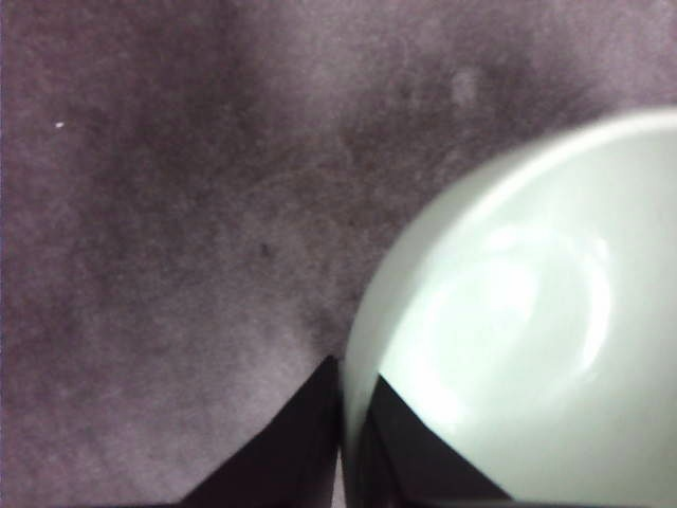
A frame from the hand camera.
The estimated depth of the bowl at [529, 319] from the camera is 15.2cm.
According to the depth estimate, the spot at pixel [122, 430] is 14.0cm from the camera.
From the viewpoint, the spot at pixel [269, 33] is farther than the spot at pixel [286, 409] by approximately 4.9cm.
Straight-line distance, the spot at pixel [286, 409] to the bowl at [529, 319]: 9.1cm.
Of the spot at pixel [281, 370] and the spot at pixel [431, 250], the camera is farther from the spot at pixel [281, 370].
